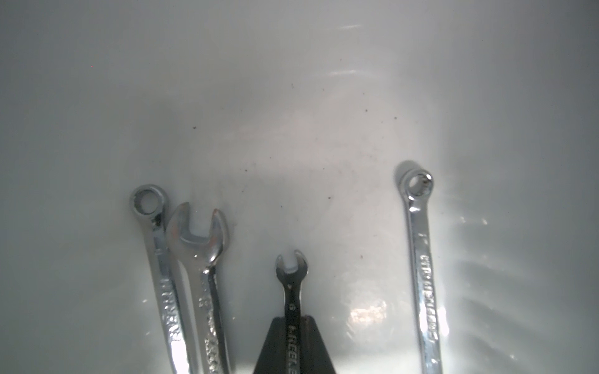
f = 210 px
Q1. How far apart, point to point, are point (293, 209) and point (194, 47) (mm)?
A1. 77 mm

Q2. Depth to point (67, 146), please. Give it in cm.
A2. 9.0 cm

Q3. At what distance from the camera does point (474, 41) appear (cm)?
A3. 9.4 cm

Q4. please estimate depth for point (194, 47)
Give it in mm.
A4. 91 mm

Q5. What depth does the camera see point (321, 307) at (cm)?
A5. 9.4 cm

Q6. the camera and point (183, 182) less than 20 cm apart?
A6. yes

